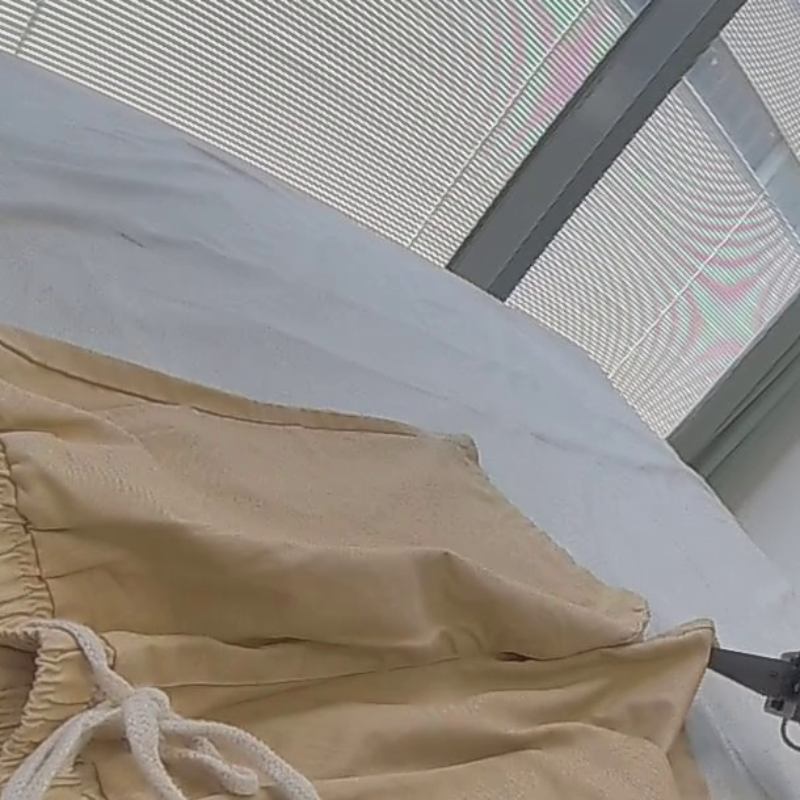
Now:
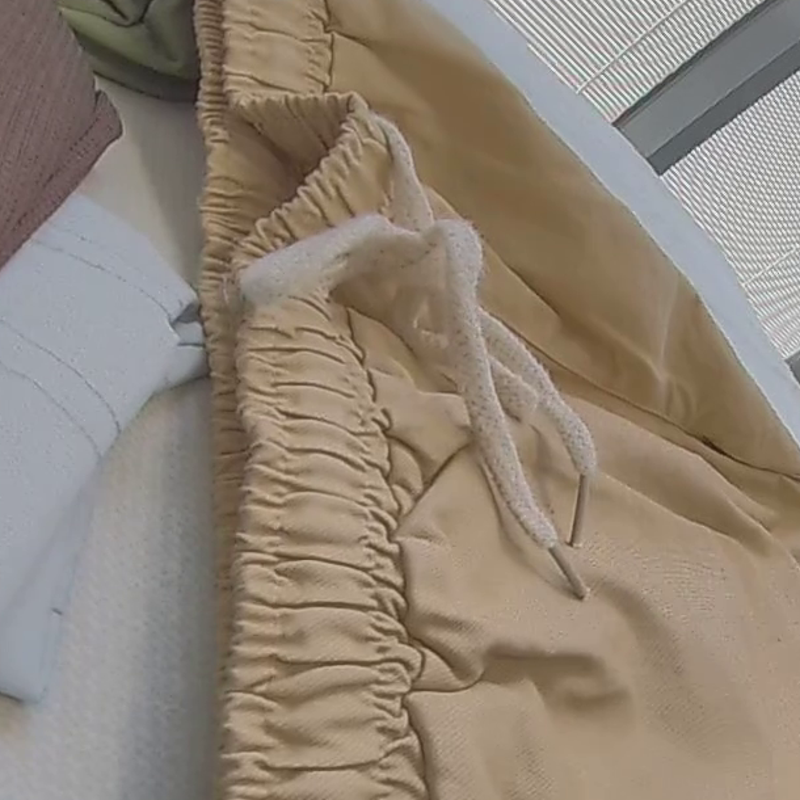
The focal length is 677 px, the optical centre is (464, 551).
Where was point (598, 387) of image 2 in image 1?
[367, 674]
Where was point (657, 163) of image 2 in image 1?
[510, 276]
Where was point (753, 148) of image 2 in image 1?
[601, 228]
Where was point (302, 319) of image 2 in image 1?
out of view
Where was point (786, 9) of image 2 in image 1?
[597, 91]
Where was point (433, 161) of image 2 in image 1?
[145, 590]
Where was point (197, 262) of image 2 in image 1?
out of view
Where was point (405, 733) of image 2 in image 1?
out of view
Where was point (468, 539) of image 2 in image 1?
out of view
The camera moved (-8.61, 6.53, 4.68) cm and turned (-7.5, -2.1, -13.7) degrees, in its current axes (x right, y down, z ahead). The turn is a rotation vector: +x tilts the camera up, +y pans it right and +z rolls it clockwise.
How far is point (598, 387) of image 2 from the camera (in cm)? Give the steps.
Same point in image 1: (367, 674)
Lens distortion: small
Corrected for the turn = (367, 674) rotated by (7.5, 2.1, 13.7) degrees = (378, 562)
Shift in x = 378 - 598 = -220 px
Pixels from centre = 378 - 464 = -86 px
Depth = (focal length * move right - pixels from centre * move ahead) / shift = (677 * (-8.61) - (-86) * 4.68) / (-220) = (-5828.97 - (-402.48)) / (-220) = -5426.49 / (-220) = 24.7 cm
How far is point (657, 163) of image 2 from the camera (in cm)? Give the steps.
Same point in image 1: (510, 276)
Lens distortion: too large to triangulate
Depth ≈ 131.0 cm
